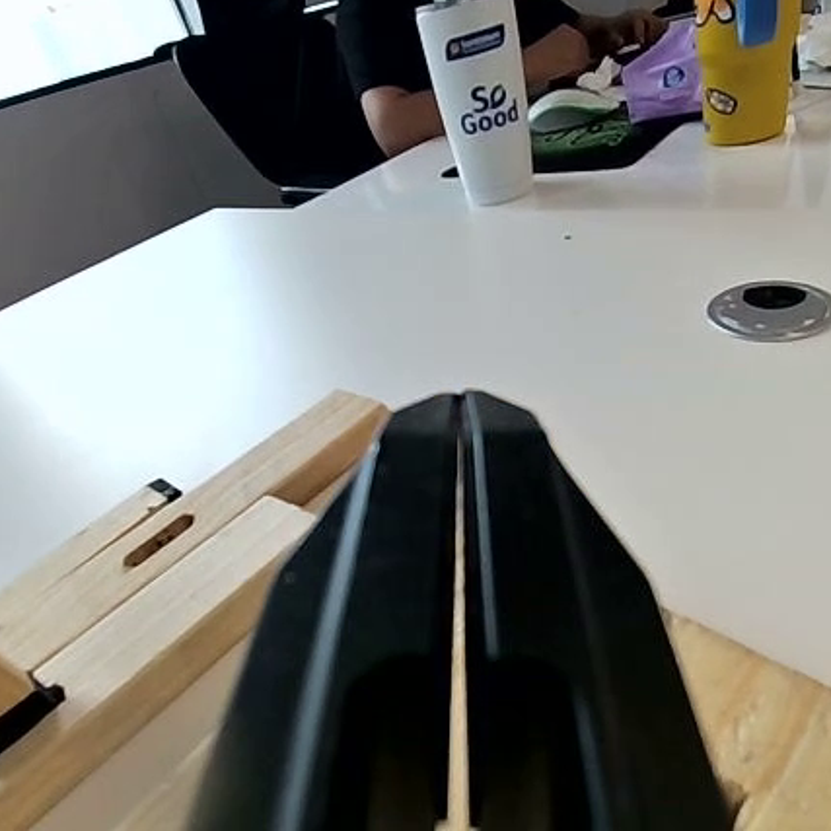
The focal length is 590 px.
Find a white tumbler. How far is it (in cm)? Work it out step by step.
Pixel: (469, 41)
Edges: (440, 108), (523, 87)
Apparent size = sqrt((523 - 440)^2 + (108 - 87)^2) = 86 px
Real size ≈ 7.5 cm
Distance = focal length * real size / apparent size = 590 * 7.5 / 86 = 51.5 cm
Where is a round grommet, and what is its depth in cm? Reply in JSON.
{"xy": [769, 310], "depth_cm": 29.6}
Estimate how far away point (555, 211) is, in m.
0.506
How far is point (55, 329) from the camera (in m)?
0.547
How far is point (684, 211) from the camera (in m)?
0.437
